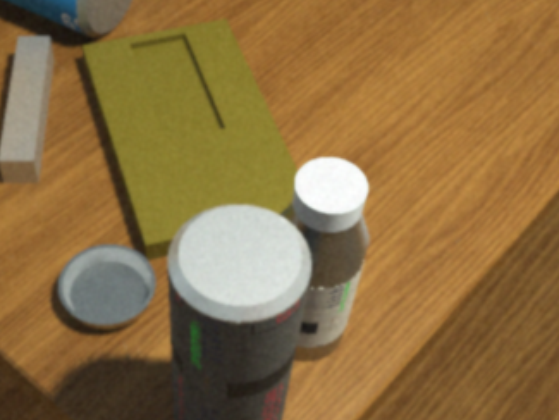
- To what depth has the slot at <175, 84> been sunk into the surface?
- Approx. 0.5 centimetres.
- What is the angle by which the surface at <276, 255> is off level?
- Approx. 0 deg.
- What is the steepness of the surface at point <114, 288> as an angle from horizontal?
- Approx. 0 deg.
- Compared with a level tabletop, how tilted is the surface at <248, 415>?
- Approx. 90 deg.
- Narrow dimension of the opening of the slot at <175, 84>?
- Approx. 3.7 centimetres.
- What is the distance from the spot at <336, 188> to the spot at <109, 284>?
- Approx. 15.4 centimetres.
